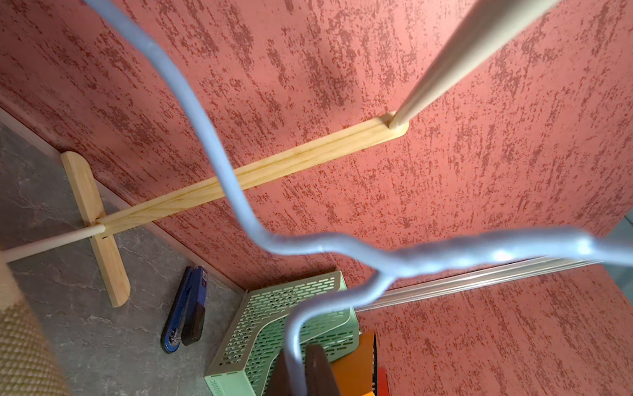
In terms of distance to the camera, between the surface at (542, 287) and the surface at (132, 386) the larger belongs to the surface at (542, 287).
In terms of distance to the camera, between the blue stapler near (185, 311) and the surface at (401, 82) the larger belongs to the blue stapler near (185, 311).
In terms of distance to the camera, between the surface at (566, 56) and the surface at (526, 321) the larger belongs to the surface at (526, 321).
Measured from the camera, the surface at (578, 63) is 383mm away.
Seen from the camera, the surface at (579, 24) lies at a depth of 346mm.
